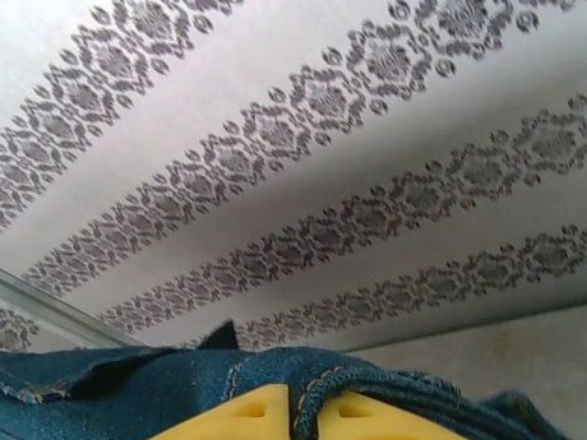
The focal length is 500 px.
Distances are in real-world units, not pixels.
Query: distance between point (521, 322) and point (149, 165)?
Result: 431 mm
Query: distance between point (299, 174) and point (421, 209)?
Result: 121 mm
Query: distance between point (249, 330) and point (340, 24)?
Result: 520 mm
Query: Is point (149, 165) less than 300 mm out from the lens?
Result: no
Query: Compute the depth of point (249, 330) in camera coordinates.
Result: 760 mm
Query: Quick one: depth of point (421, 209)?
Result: 477 mm
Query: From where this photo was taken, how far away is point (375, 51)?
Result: 360 mm
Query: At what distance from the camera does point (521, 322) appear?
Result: 547 mm
